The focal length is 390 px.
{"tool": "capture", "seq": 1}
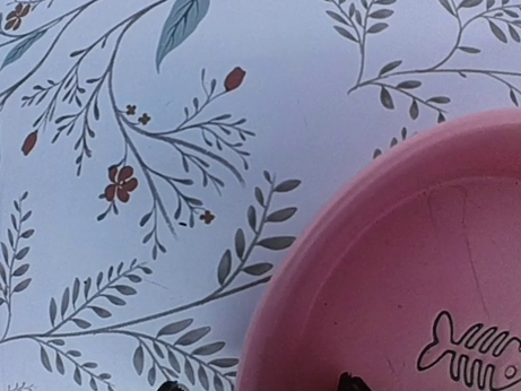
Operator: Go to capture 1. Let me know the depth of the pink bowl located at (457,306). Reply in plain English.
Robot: 9.2 cm, roughly.
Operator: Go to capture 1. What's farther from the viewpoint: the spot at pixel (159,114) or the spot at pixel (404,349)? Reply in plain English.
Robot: The spot at pixel (159,114), by depth.
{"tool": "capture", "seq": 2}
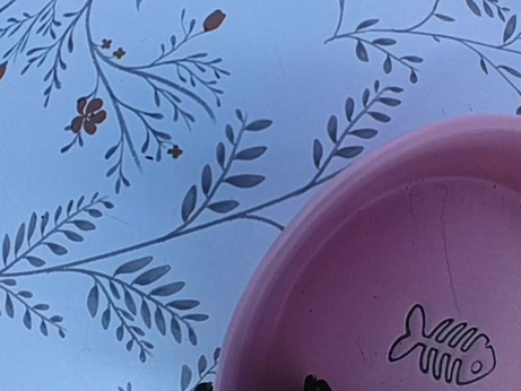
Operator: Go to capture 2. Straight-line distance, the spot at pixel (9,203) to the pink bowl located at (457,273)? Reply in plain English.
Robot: ~14.3 cm
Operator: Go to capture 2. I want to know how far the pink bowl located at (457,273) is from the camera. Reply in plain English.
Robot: About 9.7 cm from the camera.
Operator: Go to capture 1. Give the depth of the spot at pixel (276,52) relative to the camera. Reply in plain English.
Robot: About 11.8 cm.
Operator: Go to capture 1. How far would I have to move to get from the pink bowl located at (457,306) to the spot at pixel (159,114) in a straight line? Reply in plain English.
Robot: About 10.8 cm.
